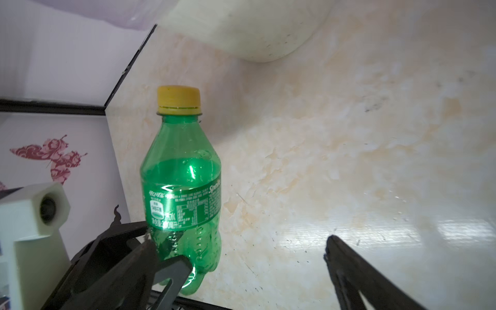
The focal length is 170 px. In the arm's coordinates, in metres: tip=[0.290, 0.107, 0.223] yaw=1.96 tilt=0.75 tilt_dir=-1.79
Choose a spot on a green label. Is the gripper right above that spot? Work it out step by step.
Green label: at (178, 210)
Spot straight below the gripper: (324, 175)
Offset right in the picture ~ -0.052 m
Offset up in the picture ~ 0.007 m (as if seen from straight overhead; perspective puts the point's pixel below the landing spot)
Picture right, in the arm's axes = (cos(yaw), sin(yaw)) = (cos(1.96), sin(1.96)) = (-0.379, 0.925)
Picture up, in the arm's axes = (-sin(yaw), cos(yaw)) = (-0.925, -0.379)
Move = offset right * picture right + offset up * picture up = -0.052 * (-0.379, 0.925) + 0.007 * (-0.925, -0.379) = (0.013, -0.051) m
New position = tip + move = (0.290, 0.107) + (0.013, -0.051) = (0.303, 0.056) m
Distance to move = sqrt(0.013**2 + (-0.051)**2) = 0.053 m
Lined up (within 0.02 m)? 0.053 >= 0.02, so no
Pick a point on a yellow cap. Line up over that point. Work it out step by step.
Yellow cap: at (178, 98)
Spot straight below the gripper: (324, 175)
Offset right in the picture ~ -0.050 m
Offset up in the picture ~ 0.080 m
Picture right, in the arm's axes = (cos(yaw), sin(yaw)) = (cos(1.96), sin(1.96)) = (-0.379, 0.925)
Picture up, in the arm's axes = (-sin(yaw), cos(yaw)) = (-0.925, -0.379)
Move = offset right * picture right + offset up * picture up = -0.050 * (-0.379, 0.925) + 0.080 * (-0.925, -0.379) = (-0.055, -0.077) m
New position = tip + move = (0.290, 0.107) + (-0.055, -0.077) = (0.235, 0.030) m
Distance to move = sqrt((-0.055)**2 + (-0.077)**2) = 0.095 m
Lined up to begin with (within 0.02 m)? 0.095 >= 0.02, so no
